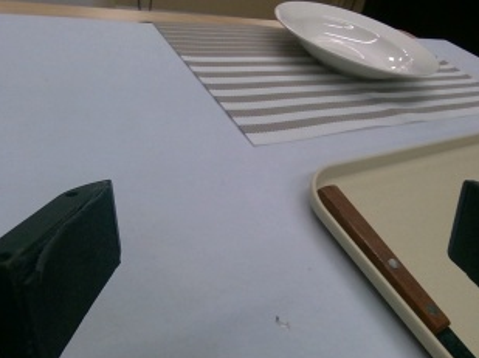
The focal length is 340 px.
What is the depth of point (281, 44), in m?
0.43
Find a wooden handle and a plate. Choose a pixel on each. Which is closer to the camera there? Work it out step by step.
Wooden handle: pixel (340, 206), depth ≈ 20.2 cm
Plate: pixel (354, 42), depth ≈ 47.5 cm
Comparison: 20.2 < 47.5
Closer to the camera: wooden handle
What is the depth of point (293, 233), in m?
0.20
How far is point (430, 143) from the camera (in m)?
0.29
